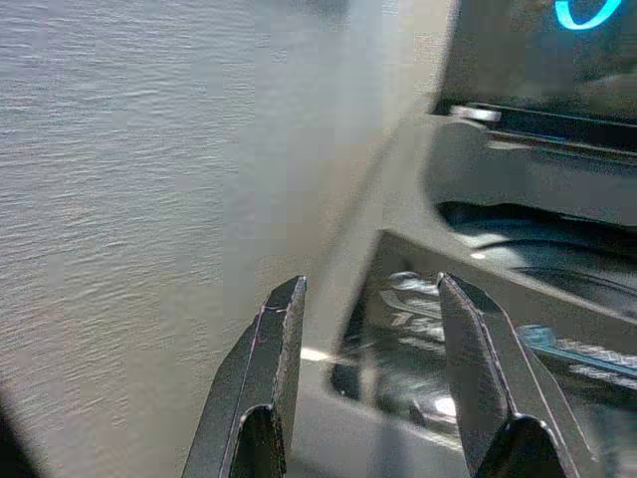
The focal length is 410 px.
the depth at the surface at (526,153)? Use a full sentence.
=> Along the camera's viewing axis, the surface at (526,153) is 0.420 metres out.
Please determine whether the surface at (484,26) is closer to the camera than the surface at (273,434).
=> No
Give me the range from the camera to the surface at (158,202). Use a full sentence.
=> The camera sees the surface at (158,202) at a depth of 0.282 metres.
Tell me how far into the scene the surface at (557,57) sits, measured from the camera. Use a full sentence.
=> Along the camera's viewing axis, the surface at (557,57) is 0.395 metres out.
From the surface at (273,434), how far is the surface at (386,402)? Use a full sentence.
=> Between the surface at (273,434) and the surface at (386,402), the distance is 0.089 metres.
